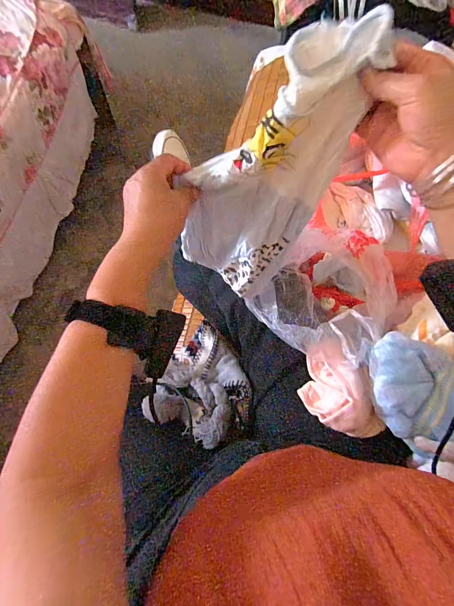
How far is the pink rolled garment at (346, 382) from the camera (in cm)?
44.9
